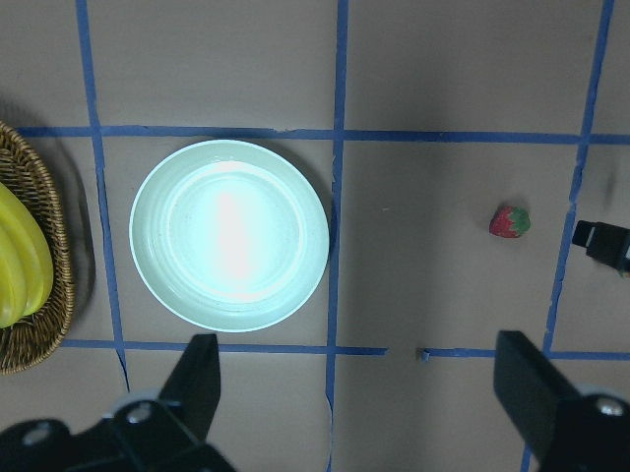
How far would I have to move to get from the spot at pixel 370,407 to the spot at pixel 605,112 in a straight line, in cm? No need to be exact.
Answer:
Best guess: 40 centimeters.
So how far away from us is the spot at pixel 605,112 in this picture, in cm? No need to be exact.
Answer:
About 44 centimeters.
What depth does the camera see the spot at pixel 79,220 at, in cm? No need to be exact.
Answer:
Estimated at 48 centimeters.
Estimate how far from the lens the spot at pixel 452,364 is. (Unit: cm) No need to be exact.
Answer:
About 52 centimeters.
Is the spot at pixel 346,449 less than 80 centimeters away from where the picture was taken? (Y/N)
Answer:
Y.
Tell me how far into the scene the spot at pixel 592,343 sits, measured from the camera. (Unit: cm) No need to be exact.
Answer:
51 centimeters from the camera.
